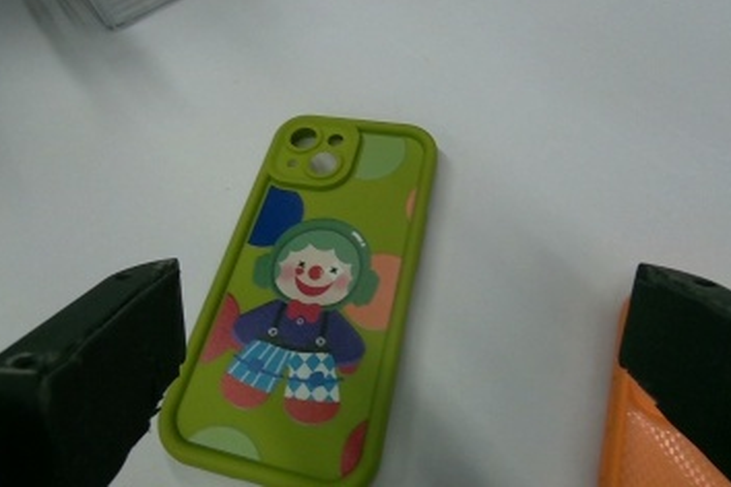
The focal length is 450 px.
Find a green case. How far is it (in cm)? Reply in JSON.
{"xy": [273, 417], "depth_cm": 14.6}
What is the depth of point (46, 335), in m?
0.063
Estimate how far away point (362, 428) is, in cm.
14.1
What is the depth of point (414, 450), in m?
0.146
